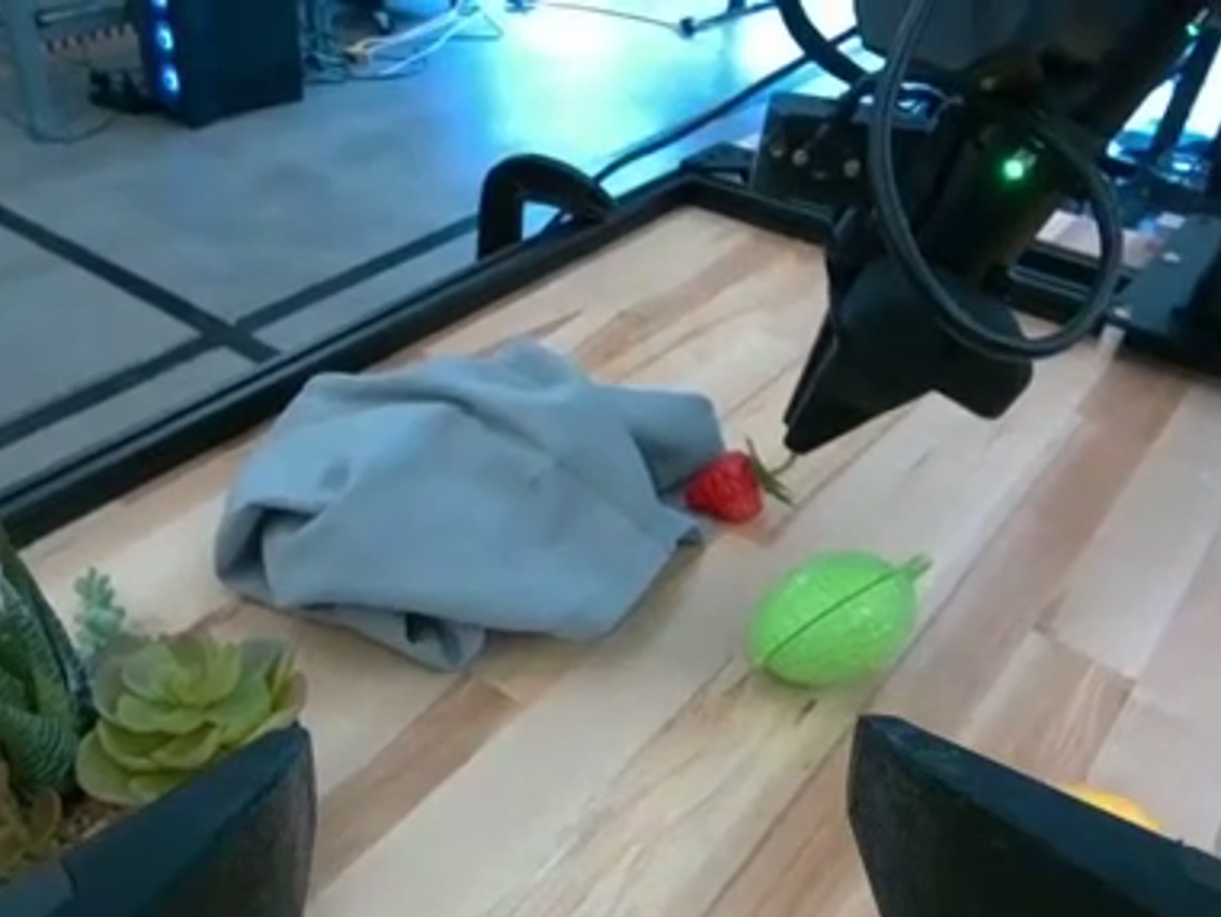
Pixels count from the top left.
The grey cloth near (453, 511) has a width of 0.18 m.
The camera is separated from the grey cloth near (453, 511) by 0.41 m.
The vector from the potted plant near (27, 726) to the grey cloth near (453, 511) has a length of 0.19 m.
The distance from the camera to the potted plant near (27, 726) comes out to 0.27 m.
